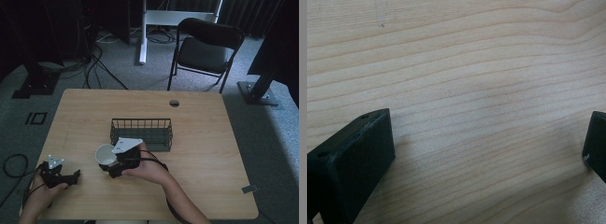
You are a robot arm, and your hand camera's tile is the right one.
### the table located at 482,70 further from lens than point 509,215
Yes

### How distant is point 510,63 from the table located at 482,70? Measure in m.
About 0.018 metres.

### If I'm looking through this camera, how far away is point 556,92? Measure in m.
About 0.107 metres.

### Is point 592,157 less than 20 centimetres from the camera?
Yes

